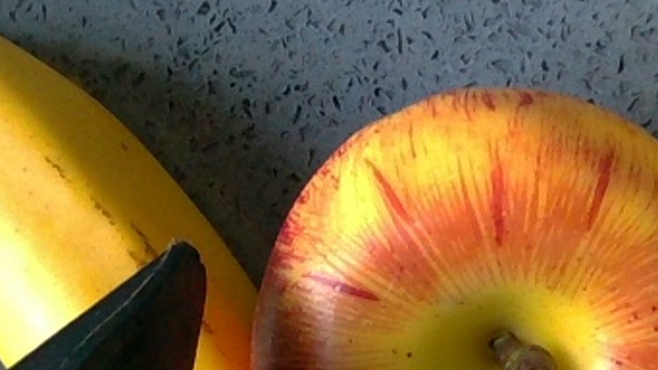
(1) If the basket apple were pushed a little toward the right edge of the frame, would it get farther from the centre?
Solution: yes
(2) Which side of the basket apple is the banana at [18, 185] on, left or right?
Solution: left
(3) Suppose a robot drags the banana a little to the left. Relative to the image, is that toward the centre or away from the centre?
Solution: away from the centre
